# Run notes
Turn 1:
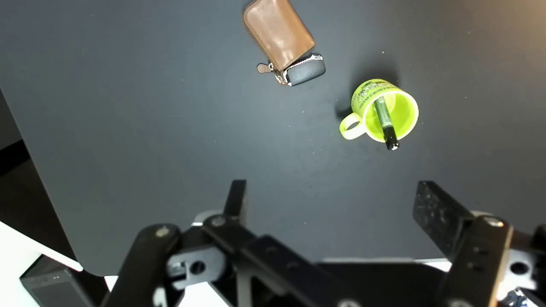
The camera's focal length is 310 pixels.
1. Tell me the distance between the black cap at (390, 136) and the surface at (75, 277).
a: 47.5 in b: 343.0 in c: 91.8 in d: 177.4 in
a: 47.5 in
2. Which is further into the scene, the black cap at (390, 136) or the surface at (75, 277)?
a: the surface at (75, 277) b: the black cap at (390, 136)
a: the surface at (75, 277)
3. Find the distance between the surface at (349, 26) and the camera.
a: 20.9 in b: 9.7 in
a: 20.9 in
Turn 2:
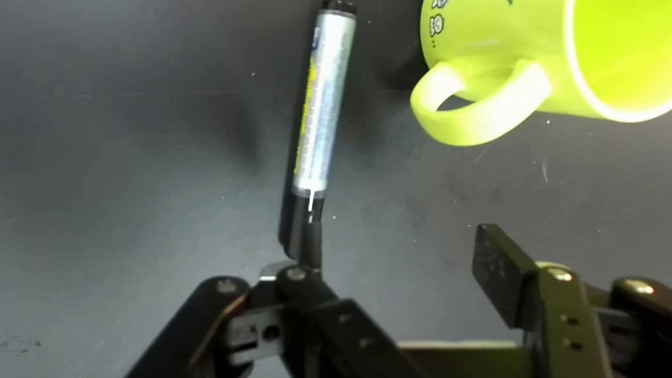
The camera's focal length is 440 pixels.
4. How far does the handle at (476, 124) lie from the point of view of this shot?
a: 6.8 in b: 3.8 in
a: 6.8 in
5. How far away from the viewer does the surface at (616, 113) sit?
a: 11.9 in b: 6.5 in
b: 6.5 in
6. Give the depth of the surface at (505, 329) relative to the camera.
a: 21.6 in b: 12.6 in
b: 12.6 in
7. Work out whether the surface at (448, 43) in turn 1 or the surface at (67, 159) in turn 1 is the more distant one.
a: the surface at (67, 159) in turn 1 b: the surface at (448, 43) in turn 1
a: the surface at (67, 159) in turn 1
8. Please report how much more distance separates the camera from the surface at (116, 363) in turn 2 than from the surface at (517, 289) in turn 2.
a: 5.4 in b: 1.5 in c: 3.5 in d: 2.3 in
c: 3.5 in
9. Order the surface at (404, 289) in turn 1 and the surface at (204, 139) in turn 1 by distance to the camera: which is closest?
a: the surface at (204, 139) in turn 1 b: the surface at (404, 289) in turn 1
b: the surface at (404, 289) in turn 1
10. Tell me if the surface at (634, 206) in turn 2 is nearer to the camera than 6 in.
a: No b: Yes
a: No
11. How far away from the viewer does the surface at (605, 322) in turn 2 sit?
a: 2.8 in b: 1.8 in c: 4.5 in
c: 4.5 in
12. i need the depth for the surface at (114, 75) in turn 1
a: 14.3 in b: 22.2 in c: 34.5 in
b: 22.2 in
